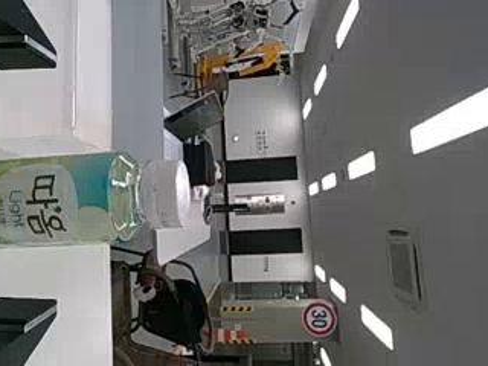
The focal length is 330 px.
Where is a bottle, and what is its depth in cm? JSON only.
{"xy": [80, 199], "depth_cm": 17.5}
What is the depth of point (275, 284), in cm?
656.6
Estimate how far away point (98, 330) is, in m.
0.45
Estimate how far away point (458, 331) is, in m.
2.77
